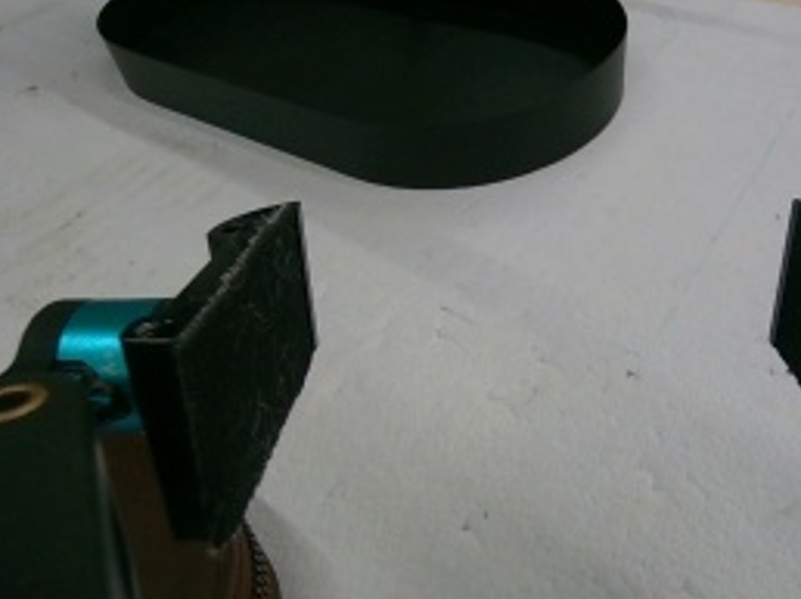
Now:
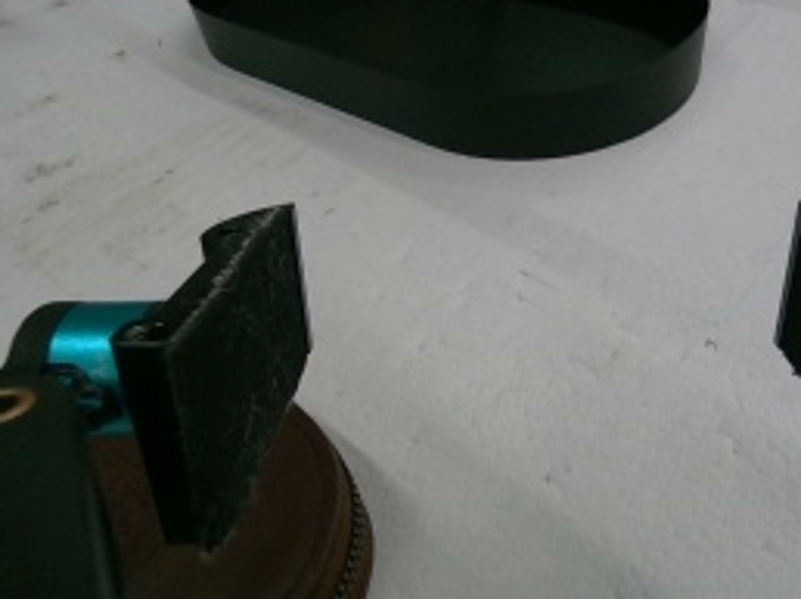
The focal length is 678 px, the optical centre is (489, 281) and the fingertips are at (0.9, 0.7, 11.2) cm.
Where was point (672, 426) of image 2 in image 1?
[592, 465]
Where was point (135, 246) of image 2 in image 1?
[39, 296]
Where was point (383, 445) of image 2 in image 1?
[295, 500]
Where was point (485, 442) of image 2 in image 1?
[402, 491]
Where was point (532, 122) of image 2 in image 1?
[451, 151]
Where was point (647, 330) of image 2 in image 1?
[568, 363]
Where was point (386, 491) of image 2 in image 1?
[297, 550]
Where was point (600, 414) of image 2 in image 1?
[519, 455]
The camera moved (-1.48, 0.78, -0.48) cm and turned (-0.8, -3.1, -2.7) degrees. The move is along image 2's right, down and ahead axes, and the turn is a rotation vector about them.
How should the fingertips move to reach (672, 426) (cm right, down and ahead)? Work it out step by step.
Match in image 1: (592, 465)
Lens distortion: small
Without the rotation = (592, 465) rotated by (0.8, 3.1, 2.7) degrees = (621, 462)
Parallax in x = 621 − 672 = -51 px
Pixels from centre = 621 − 489 = 132 px
Depth = (focal length × move right − pixels from centre × move ahead) ÷ parallax = (678 × (-1.48) − 132 × (-0.48)) ÷ (-51) = (-1003.44 − (-63.36)) ÷ (-51) = -940.08 ÷ (-51) = 18.4 cm
Right of the camera = (x − centre x) × depth ÷ focal length = (672 − 489) × 18.4 ÷ 678 = 5.0 cm
Down from the camera = (y − centre y) × depth ÷ focal length = (426 − 281) × 18.4 ÷ 678 = 3.9 cm
From the fingertips = (right, down, depth) − fingertips = (5.0, 3.9, 18.4) − (0.9, 0.7, 11.2) = (4.1, 3.2, 7.2) cm
Would closing now pinch that exact spot? no
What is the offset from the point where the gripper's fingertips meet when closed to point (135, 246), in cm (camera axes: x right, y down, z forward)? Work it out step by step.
Match in image 1: (39, 296)
Lens distortion: small
Without the rotation = (39, 296) rotated by (0.8, 3.1, 2.7) degrees = (90, 267)
Parallax in x = 90 − 135 = -45 px
Pixels from centre = 90 − 489 = -399 px
Depth = (focal length × move right − pixels from centre × move ahead) ÷ parallax = (678 × (-1.48) − (-399) × (-0.48)) ÷ (-45) = (-1003.44 − 191.52) ÷ (-45) = -1194.96 ÷ (-45) = 26.6 cm
Right of the camera = (x − centre x) × depth ÷ focal length = (135 − 489) × 26.6 ÷ 678 = -13.9 cm
Down from the camera = (y − centre y) × depth ÷ focal length = (246 − 281) × 26.6 ÷ 678 = -1.4 cm
From the fingertips = (right, down, depth) − fingertips = (-13.9, -1.4, 26.6) − (0.9, 0.7, 11.2) = (-14.8, -2.1, 15.4) cm
Would closing now pinch that exact spot? no
